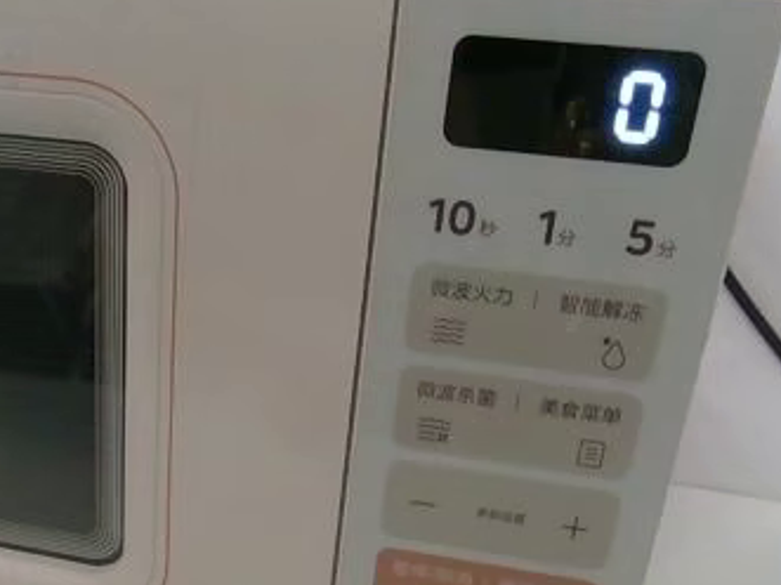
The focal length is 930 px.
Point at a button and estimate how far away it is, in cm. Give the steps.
Pixel: (487, 314)
Endpoints: (412, 303), (659, 337)
Size in the image = sqrt((659 - 412)^2 + (337 - 303)^2) = 249 px
Physical size: about 5.8 cm
Distance from the camera = focal length * physical size / size in the image = 930 * 5.8 / 249 = 21.7 cm
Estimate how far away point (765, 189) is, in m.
0.46
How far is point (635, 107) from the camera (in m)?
0.20
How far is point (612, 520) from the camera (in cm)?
23.3
